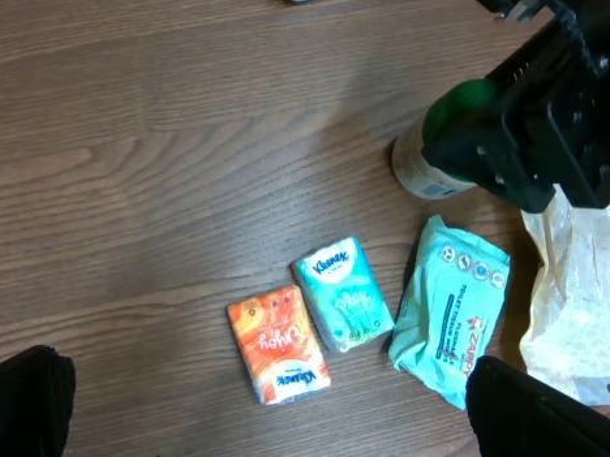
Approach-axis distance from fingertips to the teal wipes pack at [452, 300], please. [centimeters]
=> The forward distance from the fingertips along the gripper's axis to the teal wipes pack at [452, 300] is 18.6cm.
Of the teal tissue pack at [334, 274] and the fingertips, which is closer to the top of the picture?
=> The teal tissue pack at [334, 274] is closer to the top edge than the fingertips.
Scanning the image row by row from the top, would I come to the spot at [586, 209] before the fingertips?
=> Yes.
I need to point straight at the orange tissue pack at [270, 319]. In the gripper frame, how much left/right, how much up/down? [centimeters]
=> To line the gripper up with the orange tissue pack at [270, 319] in its own frame, it should move 0.2cm right and 11.6cm down.
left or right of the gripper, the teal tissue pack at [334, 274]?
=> To reach the teal tissue pack at [334, 274], the hand has to go right.
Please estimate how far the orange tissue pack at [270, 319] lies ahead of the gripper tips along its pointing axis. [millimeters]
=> The forward offset of the orange tissue pack at [270, 319] from the gripper's fingertips along the tool axis is 163mm.
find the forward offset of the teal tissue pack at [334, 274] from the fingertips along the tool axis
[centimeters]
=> Along where the gripper points, the separation between its tips and the teal tissue pack at [334, 274] is 18.5cm.
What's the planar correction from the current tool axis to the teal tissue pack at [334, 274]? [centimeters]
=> Aligning the claw with the teal tissue pack at [334, 274] in the gripper frame takes 4.7cm right and 9.3cm down.
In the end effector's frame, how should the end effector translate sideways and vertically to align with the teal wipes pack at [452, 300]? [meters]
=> In the gripper's frame, pointing the fingers straight at the teal wipes pack at [452, 300] calls for a shift of 0.137m right and 0.117m down.
